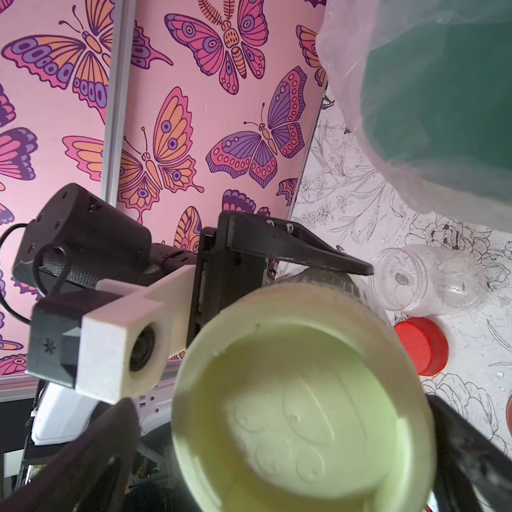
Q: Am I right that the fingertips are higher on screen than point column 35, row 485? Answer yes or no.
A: Yes
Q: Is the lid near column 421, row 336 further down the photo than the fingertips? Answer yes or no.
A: No
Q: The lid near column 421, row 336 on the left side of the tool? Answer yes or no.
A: No
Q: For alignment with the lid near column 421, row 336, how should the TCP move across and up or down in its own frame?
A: Right 0.183 m, then down 0.167 m
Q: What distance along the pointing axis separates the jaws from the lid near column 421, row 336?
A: Approximately 0.222 m
